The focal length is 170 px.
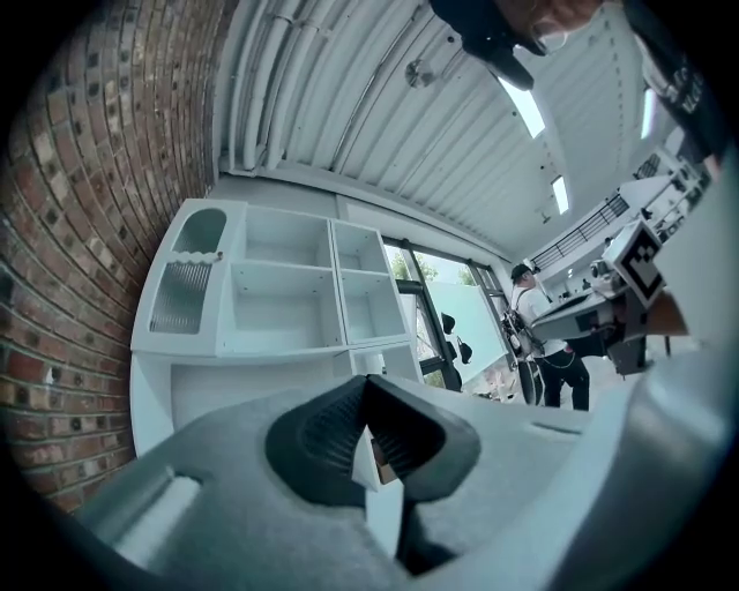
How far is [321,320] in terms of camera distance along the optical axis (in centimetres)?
80.4

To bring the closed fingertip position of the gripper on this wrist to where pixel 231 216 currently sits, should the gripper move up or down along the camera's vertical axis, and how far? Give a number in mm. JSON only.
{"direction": "up", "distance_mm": 362}

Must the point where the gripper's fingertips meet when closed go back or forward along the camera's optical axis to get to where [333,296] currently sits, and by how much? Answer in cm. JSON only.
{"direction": "forward", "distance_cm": 56.1}

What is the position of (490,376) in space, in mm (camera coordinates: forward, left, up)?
(1928, -1637, -1133)

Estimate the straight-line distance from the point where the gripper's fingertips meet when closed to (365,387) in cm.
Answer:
1.5

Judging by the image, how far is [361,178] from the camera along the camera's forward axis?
5.243ft

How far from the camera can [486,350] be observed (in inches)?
81.45

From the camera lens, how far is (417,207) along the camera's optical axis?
76.86 inches

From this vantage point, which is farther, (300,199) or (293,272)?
(300,199)

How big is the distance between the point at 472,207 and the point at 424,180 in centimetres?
98.9

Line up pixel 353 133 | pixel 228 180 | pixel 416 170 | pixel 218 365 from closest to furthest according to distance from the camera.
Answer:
pixel 218 365
pixel 228 180
pixel 353 133
pixel 416 170

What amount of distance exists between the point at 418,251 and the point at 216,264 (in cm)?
223.5

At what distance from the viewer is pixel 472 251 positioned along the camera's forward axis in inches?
107.33

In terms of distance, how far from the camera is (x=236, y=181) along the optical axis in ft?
3.507

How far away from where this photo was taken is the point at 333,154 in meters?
1.329

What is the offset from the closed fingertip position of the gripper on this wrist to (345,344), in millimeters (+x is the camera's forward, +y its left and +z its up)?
(470, 84, -125)

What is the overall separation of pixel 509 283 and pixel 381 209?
10.012ft

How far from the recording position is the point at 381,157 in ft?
4.655

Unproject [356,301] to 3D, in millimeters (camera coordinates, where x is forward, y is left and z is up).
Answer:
(961, 66, -51)

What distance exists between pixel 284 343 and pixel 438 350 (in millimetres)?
1445

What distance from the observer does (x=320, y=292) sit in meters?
0.823

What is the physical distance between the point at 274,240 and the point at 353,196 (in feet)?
3.424

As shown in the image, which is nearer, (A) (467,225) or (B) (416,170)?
(B) (416,170)

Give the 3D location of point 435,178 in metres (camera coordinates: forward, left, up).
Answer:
(1.702, -0.770, 1.303)

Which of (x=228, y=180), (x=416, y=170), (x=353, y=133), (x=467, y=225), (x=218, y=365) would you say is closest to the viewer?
(x=218, y=365)

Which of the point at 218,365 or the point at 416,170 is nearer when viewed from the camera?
the point at 218,365

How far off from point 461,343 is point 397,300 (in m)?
1.538
